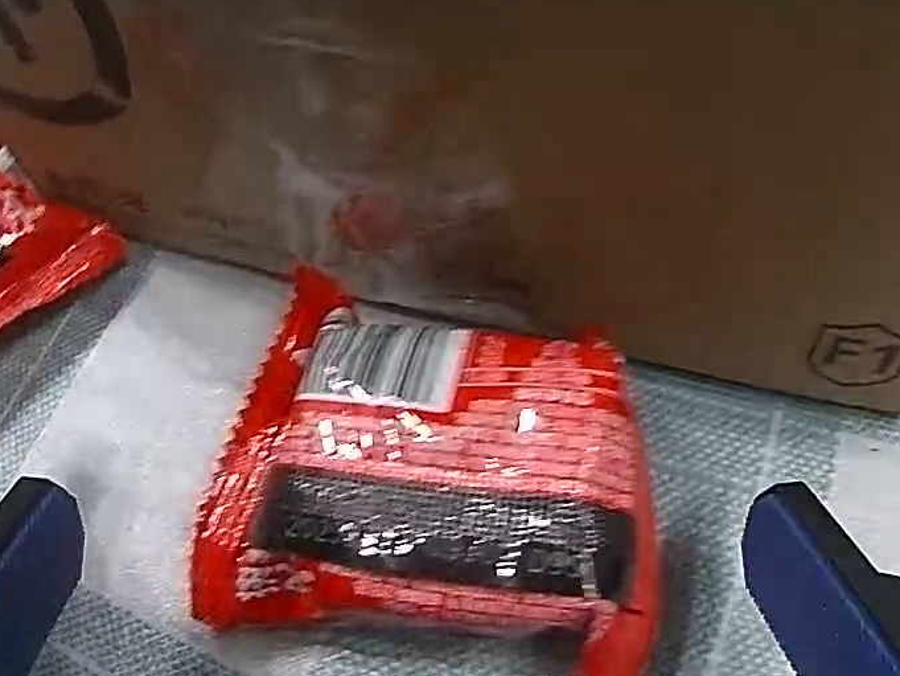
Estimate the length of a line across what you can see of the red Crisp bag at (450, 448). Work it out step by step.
Real size ≈ 4.3 cm
Opposite edges: (418, 619), (474, 329)
Apparent size = √((474 − 418)² + (619 − 329)²) = 295 px
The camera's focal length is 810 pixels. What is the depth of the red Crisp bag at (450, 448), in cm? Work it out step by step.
Depth = focal length × real size ÷ apparent size = 810 × 4.3 ÷ 295 = 11.8 cm
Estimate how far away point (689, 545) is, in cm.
12.3
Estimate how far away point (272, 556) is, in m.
0.113
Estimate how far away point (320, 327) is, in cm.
13.5
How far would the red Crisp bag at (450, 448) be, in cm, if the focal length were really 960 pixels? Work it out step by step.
Depth = focal length × real size ÷ apparent size = 960 × 4.3 ÷ 295 = 14.0 cm
